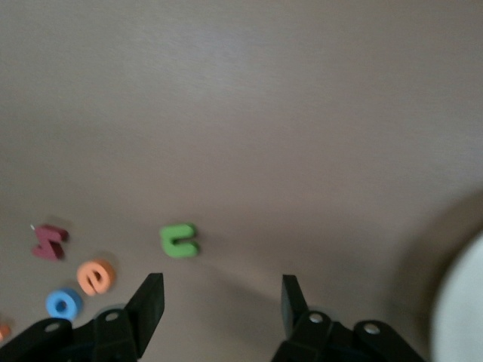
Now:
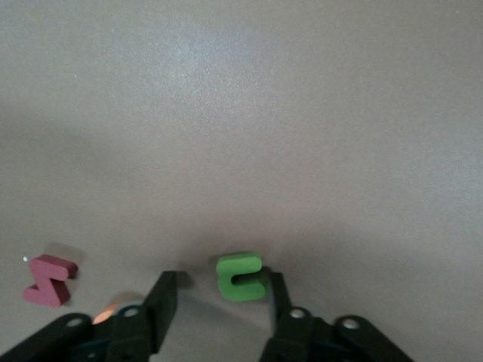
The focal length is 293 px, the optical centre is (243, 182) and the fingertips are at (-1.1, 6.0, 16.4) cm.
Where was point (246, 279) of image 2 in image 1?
[181, 242]
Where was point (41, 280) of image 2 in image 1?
[42, 241]
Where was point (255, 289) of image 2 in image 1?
[188, 249]
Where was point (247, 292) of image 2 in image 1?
[183, 251]
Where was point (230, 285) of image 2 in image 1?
[172, 246]
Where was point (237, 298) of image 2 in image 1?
[177, 255]
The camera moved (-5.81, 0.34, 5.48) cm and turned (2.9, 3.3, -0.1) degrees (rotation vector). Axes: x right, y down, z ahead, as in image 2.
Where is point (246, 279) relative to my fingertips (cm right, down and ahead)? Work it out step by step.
In image 1: (181, 242)
Lens distortion: small
Corrected for the turn = (181, 242) rotated by (-2.9, -3.3, 0.1) degrees = (162, 258)
Shift in x = 162 - 246 = -84 px
Pixels from centre = 162 - 243 = -81 px
Depth = (focal length · move right - pixels from centre · move ahead) / shift = (293 · (-5.81) - (-81) · 5.48) / (-84) = (-1702.33 - (-443.88)) / (-84) = -1258.45 / (-84) = 15.0 cm
Right of the camera = (x - centre x) · depth / focal length = (246 - 243) · 15.0 / 293 = 0.2 cm
Down from the camera = (y - centre y) · depth / focal length = (279 - 182) · 15.0 / 293 = 5.0 cm
From the fingertips = (right, down, depth) - fingertips = (0.2, 5.0, 15.0) - (-1.1, 6.0, 16.4) = (1.3, -1.0, -1.4) cm
Between the fingers? maybe
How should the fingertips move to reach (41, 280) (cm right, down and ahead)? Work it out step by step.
In image 1: (42, 241)
Lens distortion: small
Corrected for the turn = (42, 241) rotated by (-2.9, -3.3, 0.1) degrees = (13, 259)
Shift in x = 13 - 41 = -28 px
Pixels from centre = 13 - 243 = -230 px
Depth = (focal length · move right - pixels from centre · move ahead) / shift = (293 · (-5.81) - (-230) · 5.48) / (-28) = (-1702.33 - (-1260.4)) / (-28) = -441.93 / (-28) = 15.8 cm
Right of the camera ≈ -11.1 cm
Down from the camera ≈ 5.3 cm
From the fingertips = (right, down, depth) - fingertips = (-11.1, 5.3, 15.8) - (-1.1, 6.0, 16.4) = (-10.0, -0.7, -0.6) cm
Between the fingers? no
